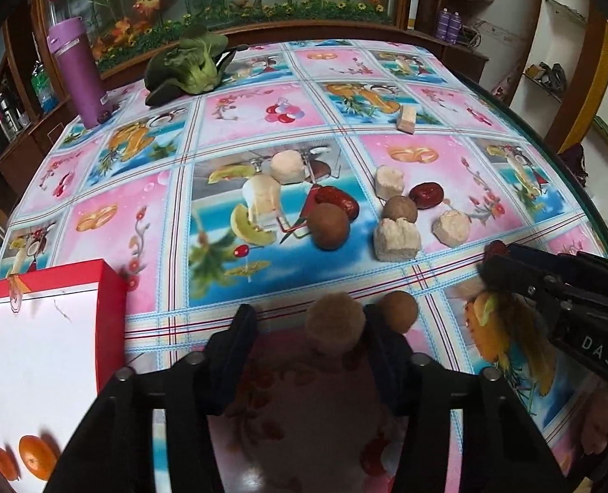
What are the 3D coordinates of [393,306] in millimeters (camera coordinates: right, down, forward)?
(42, 28, 112)

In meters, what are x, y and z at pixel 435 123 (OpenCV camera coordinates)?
(0.148, -0.140, 0.233)

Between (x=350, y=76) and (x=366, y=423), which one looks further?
(x=350, y=76)

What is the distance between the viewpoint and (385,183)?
0.512 ft

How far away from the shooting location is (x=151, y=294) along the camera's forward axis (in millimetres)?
129

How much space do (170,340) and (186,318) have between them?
0.051ft

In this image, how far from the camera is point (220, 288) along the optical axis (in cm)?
13.2

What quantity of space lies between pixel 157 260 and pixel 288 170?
0.104 meters

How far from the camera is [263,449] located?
0.087m

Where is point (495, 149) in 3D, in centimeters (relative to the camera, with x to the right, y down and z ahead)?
(22.6, -11.7, 21.8)

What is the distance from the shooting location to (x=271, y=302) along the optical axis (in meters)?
0.128

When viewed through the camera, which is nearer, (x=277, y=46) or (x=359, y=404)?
(x=359, y=404)

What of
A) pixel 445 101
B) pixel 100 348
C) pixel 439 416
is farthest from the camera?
pixel 445 101

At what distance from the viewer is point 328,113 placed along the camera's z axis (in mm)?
230

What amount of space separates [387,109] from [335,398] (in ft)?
0.911

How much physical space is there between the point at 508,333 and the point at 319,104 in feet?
0.880

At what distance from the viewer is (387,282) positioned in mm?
134

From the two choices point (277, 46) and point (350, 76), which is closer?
point (350, 76)

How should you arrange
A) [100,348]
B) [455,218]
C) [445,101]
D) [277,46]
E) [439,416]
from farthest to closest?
[277,46], [445,101], [455,218], [100,348], [439,416]

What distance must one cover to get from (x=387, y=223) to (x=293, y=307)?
66mm

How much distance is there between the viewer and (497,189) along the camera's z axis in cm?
17.9

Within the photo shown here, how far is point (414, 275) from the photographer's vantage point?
0.135 metres

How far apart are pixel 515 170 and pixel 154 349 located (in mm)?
361
